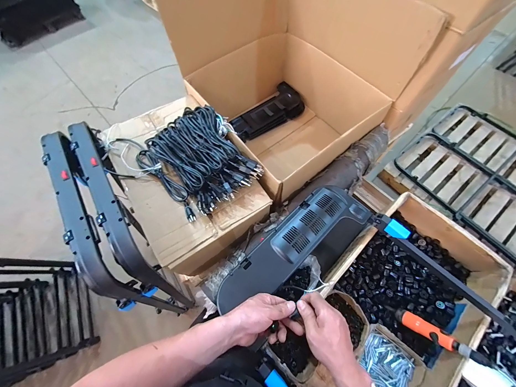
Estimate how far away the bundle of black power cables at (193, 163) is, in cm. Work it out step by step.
Edges: (168, 122), (230, 199)
Physical size ≈ 30.1 cm
Apparent size = √((230 - 168)² + (199 - 122)²) = 99 px
Focal length ≈ 220 px
Depth = focal length · physical size / apparent size = 220 · 30.1 / 99 = 66.9 cm
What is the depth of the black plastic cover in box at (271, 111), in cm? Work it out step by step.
Edges: (238, 137), (298, 92)
Physical size ≈ 36.0 cm
Apparent size = √((298 - 238)² + (137 - 92)²) = 75 px
Depth = focal length · physical size / apparent size = 220 · 36.0 / 75 = 105.6 cm
